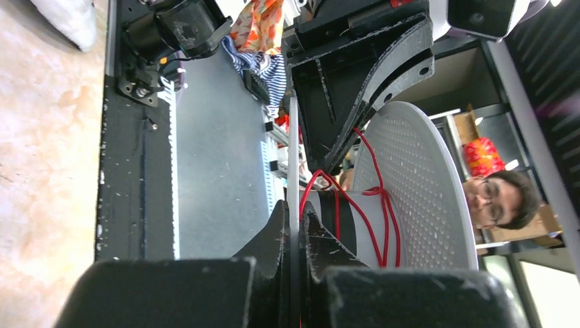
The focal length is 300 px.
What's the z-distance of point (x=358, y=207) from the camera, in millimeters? 172 mm or so.
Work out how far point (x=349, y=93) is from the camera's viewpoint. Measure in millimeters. Point (x=349, y=93) sits about 205 mm away.
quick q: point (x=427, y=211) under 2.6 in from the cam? No.
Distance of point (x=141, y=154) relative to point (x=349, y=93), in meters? ~0.337 m
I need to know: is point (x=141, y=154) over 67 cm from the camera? No.
